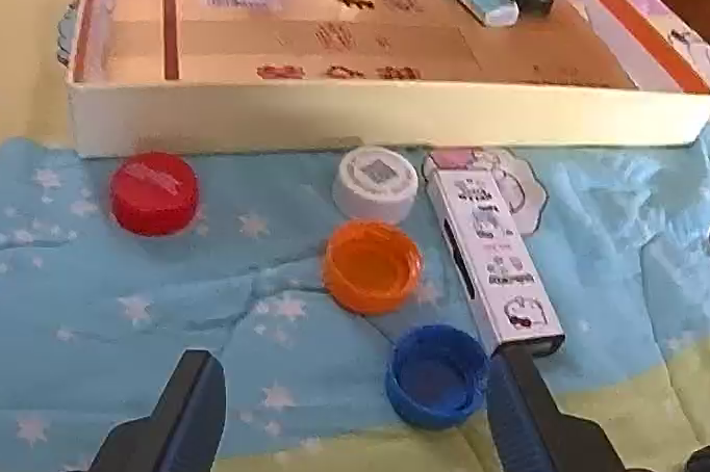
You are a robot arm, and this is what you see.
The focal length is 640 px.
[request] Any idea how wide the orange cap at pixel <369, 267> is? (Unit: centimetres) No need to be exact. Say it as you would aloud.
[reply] Three centimetres.
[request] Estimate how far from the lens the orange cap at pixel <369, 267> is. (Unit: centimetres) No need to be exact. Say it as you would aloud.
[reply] Twenty centimetres.
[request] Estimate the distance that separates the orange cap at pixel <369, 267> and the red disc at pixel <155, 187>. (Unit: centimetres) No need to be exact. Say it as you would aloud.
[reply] Seven centimetres.
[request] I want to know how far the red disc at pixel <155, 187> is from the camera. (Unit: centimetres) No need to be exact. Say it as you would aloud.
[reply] Twenty centimetres.
